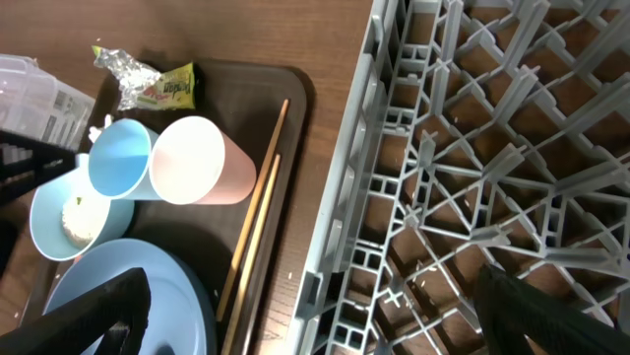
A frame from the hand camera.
Where is the dishwasher rack at 506,203 left-right relative to the gripper fingers, and how far?
A. right: 0.157 m
B. left: 0.157 m
Answer: A. right: 0.157 m
What is the remaining forward travel for the fingers to reach the light-blue cup at 125,142?
A. 0.133 m
B. 0.395 m
C. 0.077 m
D. 0.229 m
Answer: D. 0.229 m
Please check if the fingers are aligned to the pinkish cup at 202,171 within 0.05 m.
A. Yes
B. No
Answer: B. No
By how much, and which way, is the light-blue cup at 125,142 off to the side of the gripper?
A. left: 0.188 m
B. right: 0.188 m
Answer: A. left: 0.188 m
If the hand keeps moving straight where it points, how far until the fingertips are level with the dishwasher rack at 506,203?
A. 0.087 m
B. 0.049 m
C. 0.154 m
Answer: C. 0.154 m
Distance the end effector must still advance to draw even with the pinkish cup at 202,171?
A. 0.308 m
B. 0.185 m
Answer: B. 0.185 m
